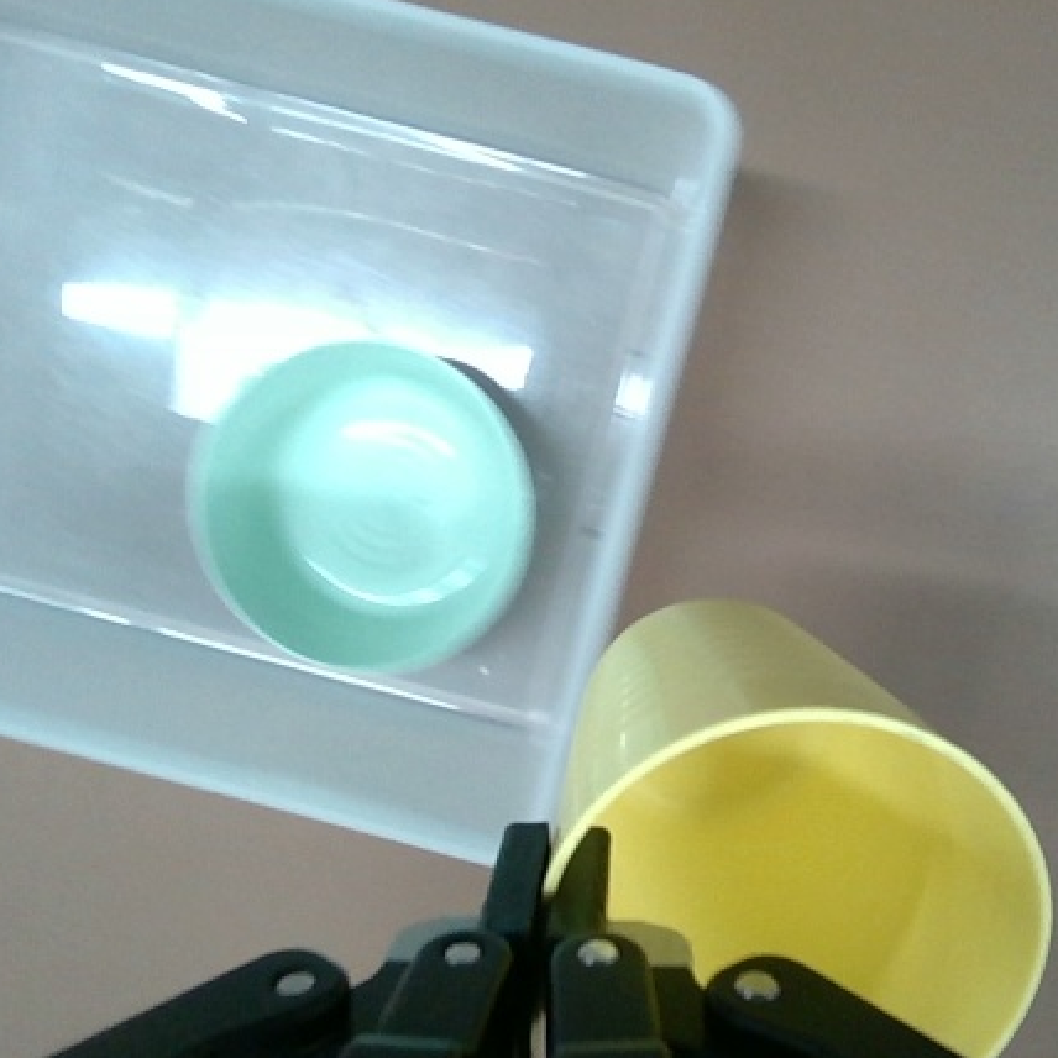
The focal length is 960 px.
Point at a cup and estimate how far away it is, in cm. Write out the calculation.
Location: (362, 485)
Edge pixels: (189, 505), (532, 505)
Apparent size = 532 - 189 = 343 px
True size: about 13.5 cm
Distance = focal length * true size / apparent size = 960 * 13.5 / 343 = 37.8 cm
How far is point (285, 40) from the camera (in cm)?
30.8
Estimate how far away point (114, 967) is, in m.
0.421
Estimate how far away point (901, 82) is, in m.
0.356
